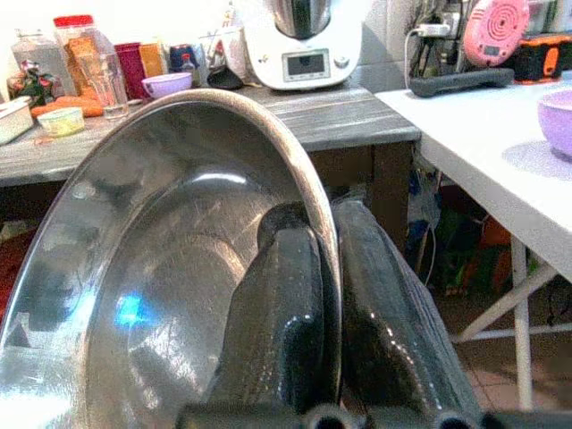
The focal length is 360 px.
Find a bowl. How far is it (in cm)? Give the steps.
Pixel: (162, 85)
Opposite edges: (145, 89), (191, 79)
Span in the image = sqrt((191 - 145)**2 + (89 - 79)**2) = 47 px
Physical span ~ 12.5 cm
Distance from the camera = focal length * physical span / span in the image = 360 * 12.5 / 47 = 95.7 cm
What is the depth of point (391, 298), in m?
0.064
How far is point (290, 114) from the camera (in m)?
0.721
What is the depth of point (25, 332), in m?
0.163
